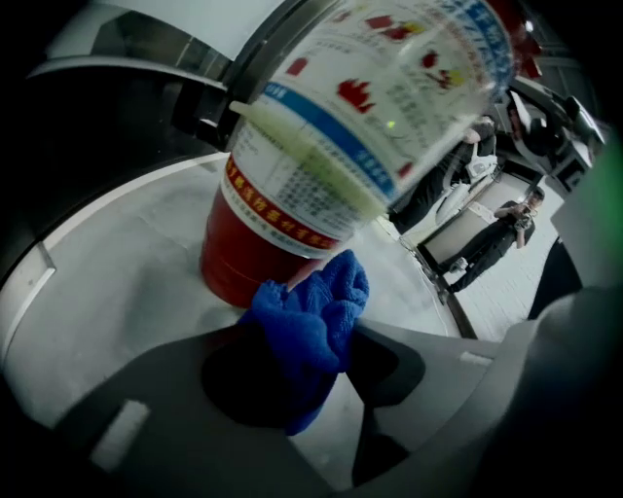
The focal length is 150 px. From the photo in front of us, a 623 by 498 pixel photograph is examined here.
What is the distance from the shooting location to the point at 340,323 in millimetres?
75

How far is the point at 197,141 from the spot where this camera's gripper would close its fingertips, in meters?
0.401

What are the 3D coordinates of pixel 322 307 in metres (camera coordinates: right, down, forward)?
(0.008, 0.035, 0.083)

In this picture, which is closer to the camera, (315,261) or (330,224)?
(330,224)

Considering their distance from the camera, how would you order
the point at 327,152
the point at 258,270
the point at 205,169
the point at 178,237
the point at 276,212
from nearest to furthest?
the point at 327,152 → the point at 276,212 → the point at 258,270 → the point at 178,237 → the point at 205,169

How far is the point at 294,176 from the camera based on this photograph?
6.3cm

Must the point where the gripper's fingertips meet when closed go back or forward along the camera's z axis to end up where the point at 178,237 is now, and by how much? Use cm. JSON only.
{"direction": "forward", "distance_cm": 4.0}

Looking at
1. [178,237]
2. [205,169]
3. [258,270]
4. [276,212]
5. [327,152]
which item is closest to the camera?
[327,152]

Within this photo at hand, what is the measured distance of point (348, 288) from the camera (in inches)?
3.45

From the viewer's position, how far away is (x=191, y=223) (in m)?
0.173

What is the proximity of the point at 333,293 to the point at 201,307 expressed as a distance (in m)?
0.136

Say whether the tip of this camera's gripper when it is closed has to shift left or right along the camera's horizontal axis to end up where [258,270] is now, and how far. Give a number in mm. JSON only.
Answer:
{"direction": "left", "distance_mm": 46}

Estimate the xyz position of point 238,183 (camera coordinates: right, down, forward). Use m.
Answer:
(-0.040, -0.037, 0.074)

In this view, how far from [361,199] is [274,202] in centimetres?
4.5

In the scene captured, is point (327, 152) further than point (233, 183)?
No

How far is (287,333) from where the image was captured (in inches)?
2.71

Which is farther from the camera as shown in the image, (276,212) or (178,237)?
(178,237)

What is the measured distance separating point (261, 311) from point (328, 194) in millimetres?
71

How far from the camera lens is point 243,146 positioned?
0.065 metres

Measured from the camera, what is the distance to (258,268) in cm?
10.4

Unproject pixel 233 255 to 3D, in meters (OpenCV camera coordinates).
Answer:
(-0.056, 0.005, 0.101)

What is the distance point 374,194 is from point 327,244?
0.042 m

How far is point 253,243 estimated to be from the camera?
0.090m

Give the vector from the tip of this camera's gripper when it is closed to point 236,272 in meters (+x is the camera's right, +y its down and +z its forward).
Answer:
(-0.067, -0.034, 0.000)

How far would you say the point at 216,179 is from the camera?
262 mm

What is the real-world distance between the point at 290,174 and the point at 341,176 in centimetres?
2.3
